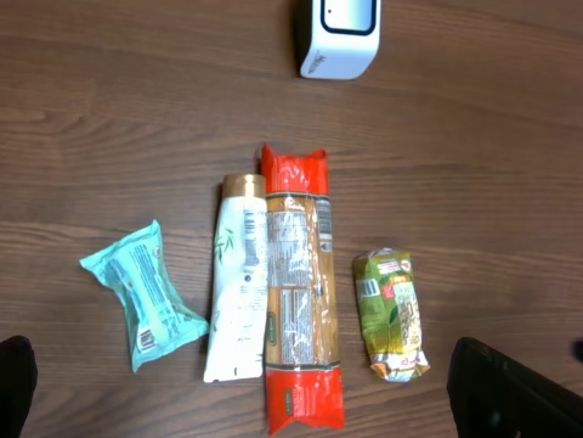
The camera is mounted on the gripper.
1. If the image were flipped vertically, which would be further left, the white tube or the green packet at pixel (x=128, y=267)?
the green packet
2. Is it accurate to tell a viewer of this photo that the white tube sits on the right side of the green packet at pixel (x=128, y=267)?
yes
